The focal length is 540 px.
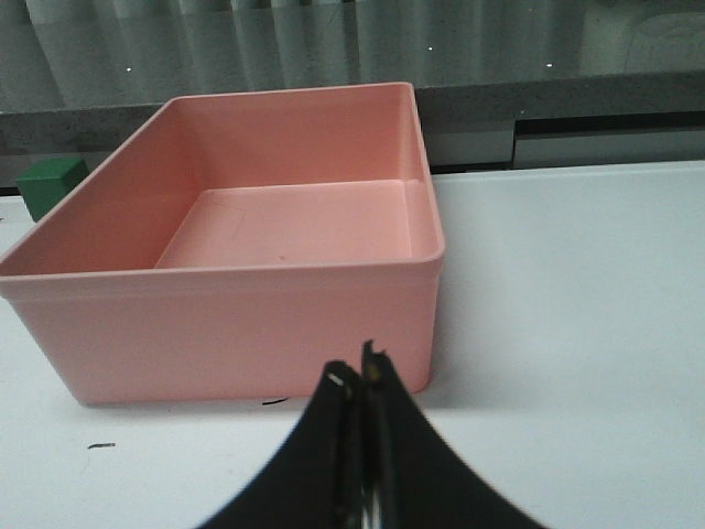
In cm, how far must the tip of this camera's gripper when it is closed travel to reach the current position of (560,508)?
19.5

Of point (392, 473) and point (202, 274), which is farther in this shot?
point (202, 274)

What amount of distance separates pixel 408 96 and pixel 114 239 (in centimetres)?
29.3

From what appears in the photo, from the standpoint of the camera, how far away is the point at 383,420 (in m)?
0.086

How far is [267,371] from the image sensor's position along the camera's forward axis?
12.33 inches

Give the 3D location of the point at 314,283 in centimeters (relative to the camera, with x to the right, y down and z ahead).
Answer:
(-1.7, 1.6, 27.4)

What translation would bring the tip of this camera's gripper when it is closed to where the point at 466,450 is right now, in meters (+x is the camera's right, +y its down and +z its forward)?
(0.060, 0.074, 0.174)

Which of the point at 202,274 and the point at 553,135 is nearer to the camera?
the point at 202,274

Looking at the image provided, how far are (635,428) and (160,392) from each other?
0.270 meters

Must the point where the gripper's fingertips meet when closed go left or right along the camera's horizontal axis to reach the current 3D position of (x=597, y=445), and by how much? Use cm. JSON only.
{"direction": "right", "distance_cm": 12.8}

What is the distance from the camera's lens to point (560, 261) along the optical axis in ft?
1.413

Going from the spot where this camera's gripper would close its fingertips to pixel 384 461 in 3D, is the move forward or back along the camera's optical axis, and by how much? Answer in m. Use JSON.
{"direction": "back", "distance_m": 0.040}

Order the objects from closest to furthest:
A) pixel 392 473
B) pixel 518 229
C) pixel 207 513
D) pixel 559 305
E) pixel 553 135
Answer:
pixel 392 473
pixel 207 513
pixel 559 305
pixel 518 229
pixel 553 135

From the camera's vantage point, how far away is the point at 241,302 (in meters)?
0.283

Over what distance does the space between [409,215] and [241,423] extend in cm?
25.4

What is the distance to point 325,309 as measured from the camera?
11.17 inches

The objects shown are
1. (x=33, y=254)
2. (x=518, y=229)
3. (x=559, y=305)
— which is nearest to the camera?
(x=33, y=254)

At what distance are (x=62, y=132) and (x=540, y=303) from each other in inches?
19.86

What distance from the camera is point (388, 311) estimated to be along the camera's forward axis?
0.930 ft

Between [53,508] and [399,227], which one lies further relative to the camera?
[399,227]

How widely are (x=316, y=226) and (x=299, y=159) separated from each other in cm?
9.5

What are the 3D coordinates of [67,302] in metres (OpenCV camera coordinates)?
(-0.147, 0.027, 0.287)

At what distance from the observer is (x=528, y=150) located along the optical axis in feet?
1.872

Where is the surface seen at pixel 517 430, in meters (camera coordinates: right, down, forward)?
(0.092, 0.098, 0.299)

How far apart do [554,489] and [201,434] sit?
0.191 m

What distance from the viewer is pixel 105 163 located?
1.333 ft

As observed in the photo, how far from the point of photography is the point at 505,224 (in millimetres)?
484
